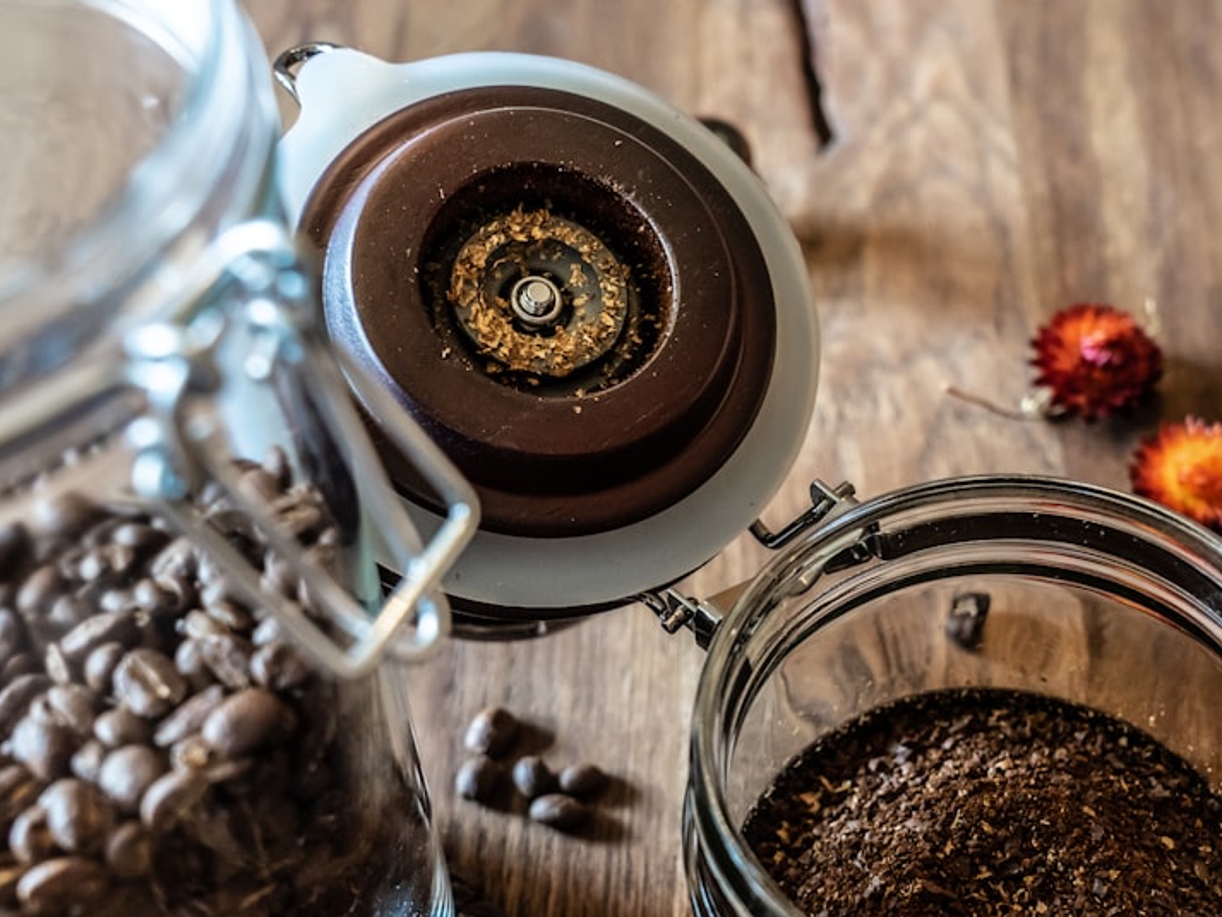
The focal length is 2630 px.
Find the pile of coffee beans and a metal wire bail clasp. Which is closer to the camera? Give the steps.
Pile of coffee beans: pixel (525, 775), depth ≈ 47.6 cm
Metal wire bail clasp: pixel (287, 408), depth ≈ 37.1 cm
Comparison: 37.1 < 47.6
Closer to the camera: metal wire bail clasp
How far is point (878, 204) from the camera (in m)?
0.570
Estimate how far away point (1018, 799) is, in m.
0.434
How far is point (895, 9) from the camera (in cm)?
60.7
